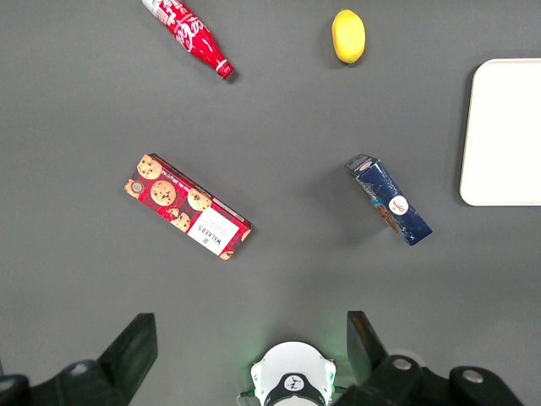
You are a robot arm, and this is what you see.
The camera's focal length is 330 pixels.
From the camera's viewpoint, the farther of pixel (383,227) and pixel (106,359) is pixel (383,227).
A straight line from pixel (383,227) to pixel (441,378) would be 50 centimetres long.
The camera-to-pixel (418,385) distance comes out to 10 centimetres.
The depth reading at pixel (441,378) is 10 centimetres.
